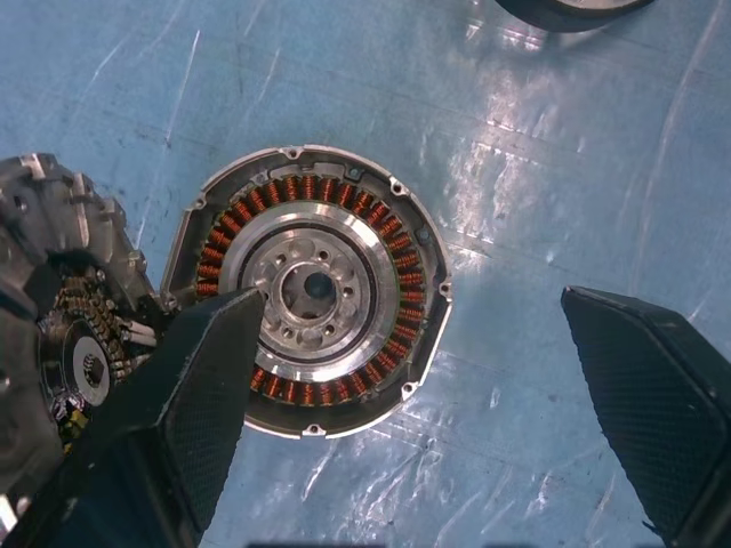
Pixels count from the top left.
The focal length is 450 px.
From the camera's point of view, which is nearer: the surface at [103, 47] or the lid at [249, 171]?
The lid at [249, 171].

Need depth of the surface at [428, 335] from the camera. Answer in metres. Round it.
0.14 m.

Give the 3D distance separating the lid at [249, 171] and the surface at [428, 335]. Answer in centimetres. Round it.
8 cm.

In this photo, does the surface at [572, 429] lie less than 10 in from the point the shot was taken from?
Yes.

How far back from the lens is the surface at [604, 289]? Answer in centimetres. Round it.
17 cm.

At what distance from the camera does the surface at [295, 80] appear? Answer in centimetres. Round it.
17 cm.

